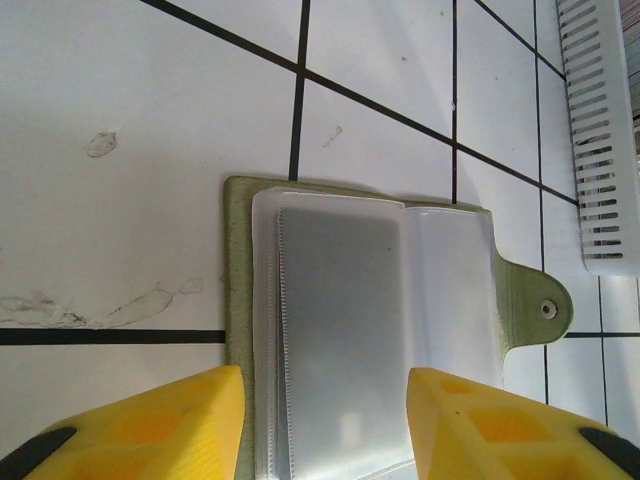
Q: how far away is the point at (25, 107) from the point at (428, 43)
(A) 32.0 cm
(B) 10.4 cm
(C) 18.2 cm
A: (C) 18.2 cm
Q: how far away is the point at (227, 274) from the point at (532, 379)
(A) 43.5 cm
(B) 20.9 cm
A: (B) 20.9 cm
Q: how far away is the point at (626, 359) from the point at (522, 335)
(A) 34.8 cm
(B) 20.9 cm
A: (B) 20.9 cm
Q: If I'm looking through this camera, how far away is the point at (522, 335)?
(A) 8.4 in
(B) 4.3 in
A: (A) 8.4 in
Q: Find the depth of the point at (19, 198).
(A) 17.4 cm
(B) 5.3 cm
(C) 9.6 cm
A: (C) 9.6 cm
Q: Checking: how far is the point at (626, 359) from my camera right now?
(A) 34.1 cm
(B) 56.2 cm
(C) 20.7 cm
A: (A) 34.1 cm
